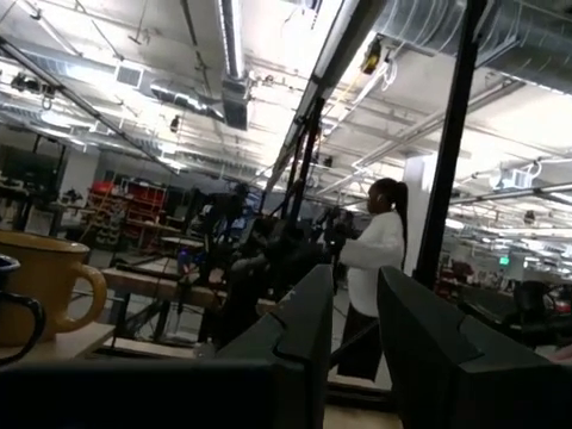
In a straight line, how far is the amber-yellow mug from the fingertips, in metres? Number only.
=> 0.379
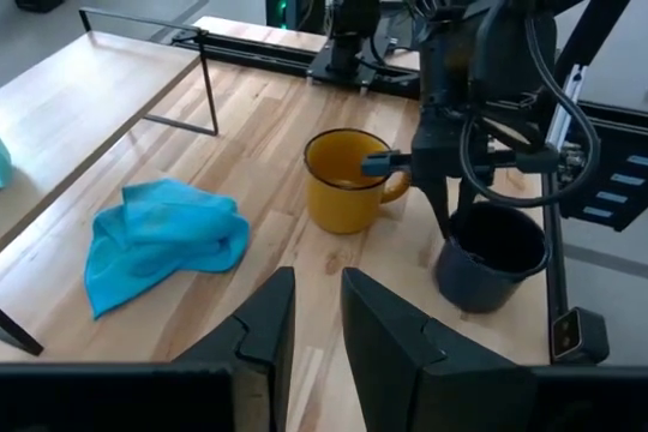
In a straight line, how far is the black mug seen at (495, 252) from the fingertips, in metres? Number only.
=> 0.404
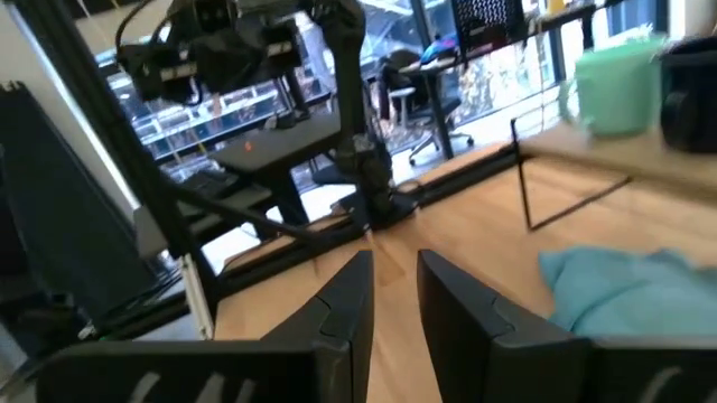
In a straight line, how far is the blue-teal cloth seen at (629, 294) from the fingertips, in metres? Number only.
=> 0.338
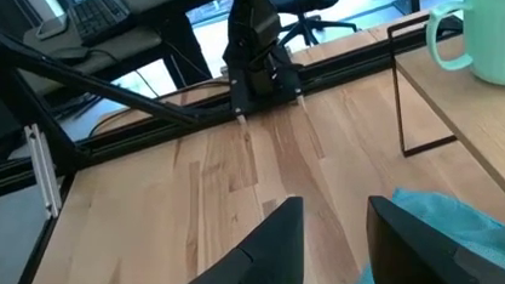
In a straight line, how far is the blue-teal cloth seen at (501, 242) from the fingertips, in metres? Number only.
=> 0.321
